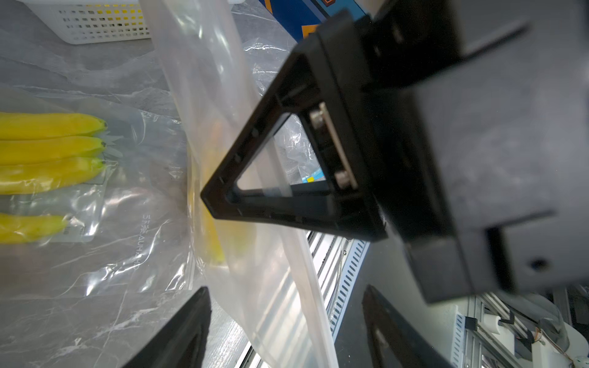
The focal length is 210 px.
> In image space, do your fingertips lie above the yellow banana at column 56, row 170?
No.
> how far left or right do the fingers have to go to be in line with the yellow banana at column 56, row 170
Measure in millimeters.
Lining my fingers up with the yellow banana at column 56, row 170 takes a sideways move of 298 mm left.
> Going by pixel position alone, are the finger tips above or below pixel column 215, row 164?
In the 2D image, the finger tips are below pixel column 215, row 164.
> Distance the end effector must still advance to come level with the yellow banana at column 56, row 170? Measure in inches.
The forward offset of the yellow banana at column 56, row 170 from the gripper's fingertips along the gripper's pointing direction is 7.1 in.
